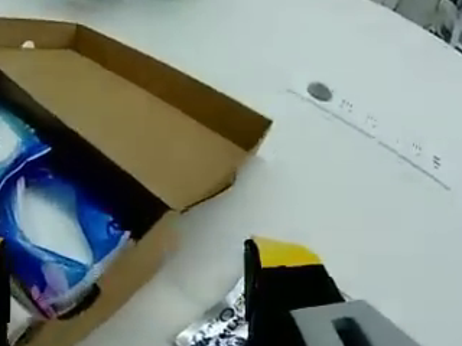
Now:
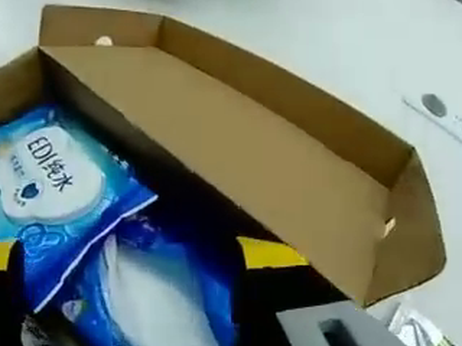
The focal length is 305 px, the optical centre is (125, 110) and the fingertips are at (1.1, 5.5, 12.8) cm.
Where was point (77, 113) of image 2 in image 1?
[5, 99]
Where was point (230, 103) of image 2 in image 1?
[119, 90]
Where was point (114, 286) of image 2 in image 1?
[22, 207]
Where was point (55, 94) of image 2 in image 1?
out of view
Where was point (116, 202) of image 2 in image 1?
[25, 153]
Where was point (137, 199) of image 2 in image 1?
[38, 150]
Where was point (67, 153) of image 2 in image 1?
out of view
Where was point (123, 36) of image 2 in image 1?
[44, 41]
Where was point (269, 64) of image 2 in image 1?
[153, 59]
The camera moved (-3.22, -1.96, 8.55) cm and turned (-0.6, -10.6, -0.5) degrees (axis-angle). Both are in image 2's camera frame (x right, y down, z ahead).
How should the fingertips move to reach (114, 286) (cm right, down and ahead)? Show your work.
In image 1: (22, 207)
Lens distortion: too large to triangulate
Depth by eye ≈ 13.6 cm
Right of the camera ≈ -0.5 cm
Down from the camera ≈ 8.9 cm
Offset = (right, down, depth) − fingertips = (-0.5, 8.9, 13.6) − (1.1, 5.5, 12.8) = (-1.6, 3.4, 0.8) cm
If I closed now, would that point be between the fingertips? no
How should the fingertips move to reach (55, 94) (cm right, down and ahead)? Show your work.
In image 1: out of view, so can't triangulate
Depth by eye ≈ 27.8 cm
Right of the camera = (x − centre x) × depth / focal length = (55 − 125) × 27.8 / 305 = -6.4 cm
Down from the camera = (y − centre y) × depth / focal length = (94 − 110) × 27.8 / 305 = -1.5 cm
Offset = (right, down, depth) − fingertips = (-6.4, -1.5, 27.8) − (1.1, 5.5, 12.8) = (-7.5, -7.0, 15.0) cm
If I closed now, would that point be between the fingertips? no
